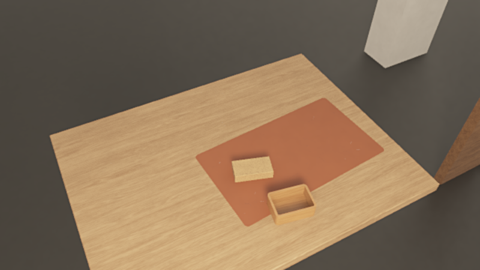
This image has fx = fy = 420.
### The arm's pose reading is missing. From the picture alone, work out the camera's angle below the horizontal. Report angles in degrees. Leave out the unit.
47

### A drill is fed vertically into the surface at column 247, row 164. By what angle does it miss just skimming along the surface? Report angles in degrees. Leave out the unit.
90

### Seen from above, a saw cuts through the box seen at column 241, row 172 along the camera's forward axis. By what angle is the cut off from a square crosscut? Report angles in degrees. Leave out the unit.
10

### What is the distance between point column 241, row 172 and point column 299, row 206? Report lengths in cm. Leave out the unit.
16.3

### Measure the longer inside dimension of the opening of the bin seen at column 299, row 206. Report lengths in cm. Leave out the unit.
8.9

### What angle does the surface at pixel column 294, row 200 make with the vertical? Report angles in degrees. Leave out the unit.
90

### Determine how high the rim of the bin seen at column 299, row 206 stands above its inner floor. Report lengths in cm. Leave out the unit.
3.1

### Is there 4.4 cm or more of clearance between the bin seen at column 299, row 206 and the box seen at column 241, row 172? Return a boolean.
true

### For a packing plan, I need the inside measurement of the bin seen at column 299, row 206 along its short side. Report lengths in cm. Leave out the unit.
5.9

